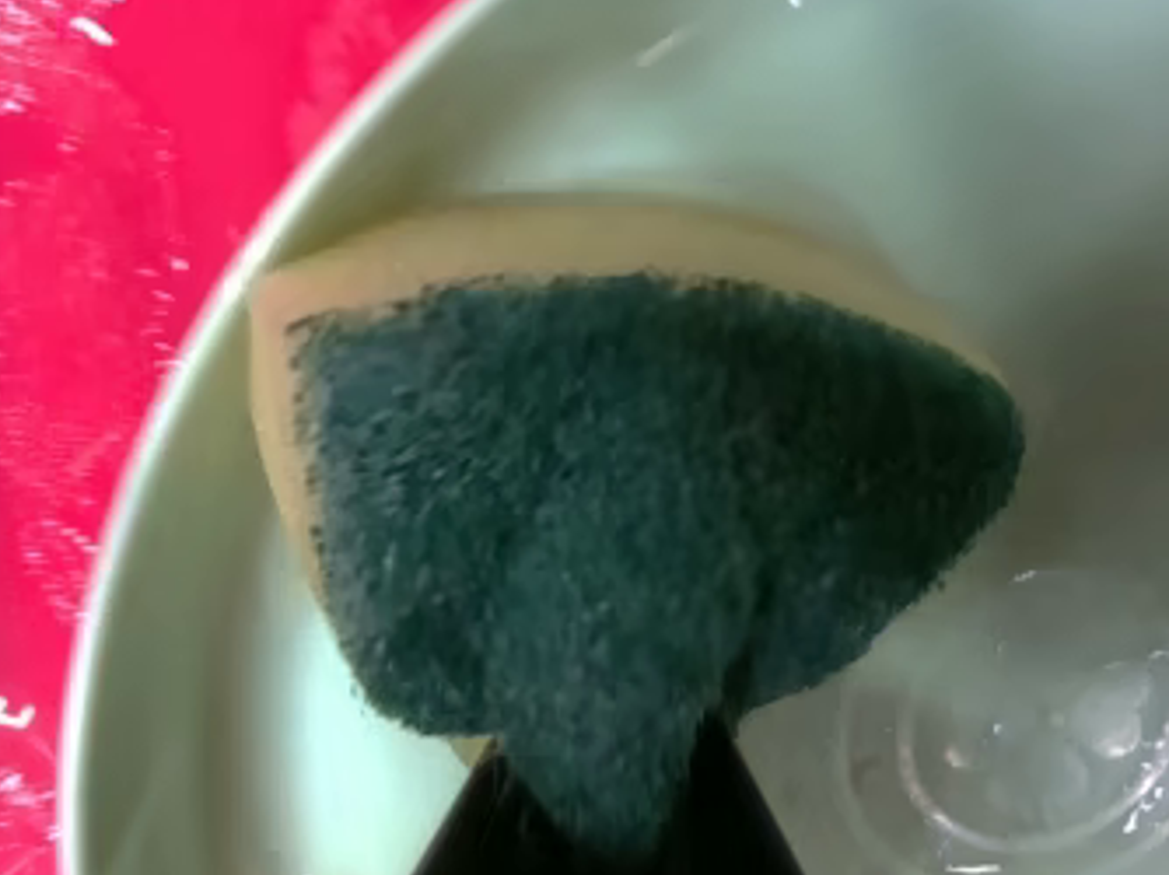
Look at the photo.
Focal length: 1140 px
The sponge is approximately 5.0 centimeters in width.
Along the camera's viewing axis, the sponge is 8.0 centimeters out.
